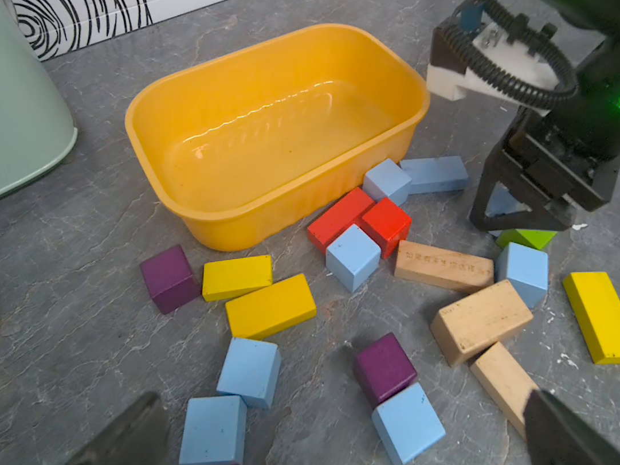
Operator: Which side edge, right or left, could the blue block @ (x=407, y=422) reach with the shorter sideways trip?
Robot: right
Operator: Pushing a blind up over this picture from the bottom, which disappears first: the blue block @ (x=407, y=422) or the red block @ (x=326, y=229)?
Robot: the blue block
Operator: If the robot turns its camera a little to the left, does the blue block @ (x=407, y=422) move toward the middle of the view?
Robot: no
